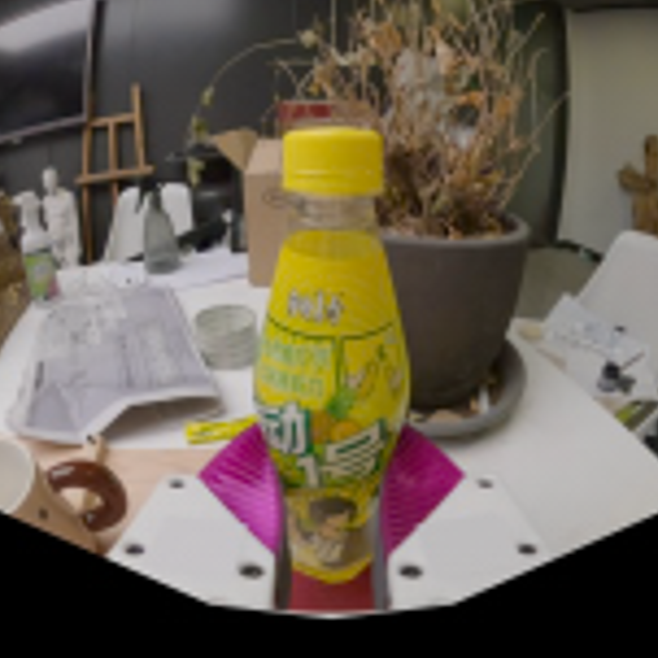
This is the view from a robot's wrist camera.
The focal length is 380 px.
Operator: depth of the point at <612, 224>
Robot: Roughly 9 feet
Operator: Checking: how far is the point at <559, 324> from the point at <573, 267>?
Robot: Roughly 8 feet
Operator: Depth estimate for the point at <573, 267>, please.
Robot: Roughly 10 feet
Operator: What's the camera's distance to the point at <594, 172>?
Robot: Roughly 9 feet
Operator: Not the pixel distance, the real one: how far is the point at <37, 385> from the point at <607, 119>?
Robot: Roughly 14 feet
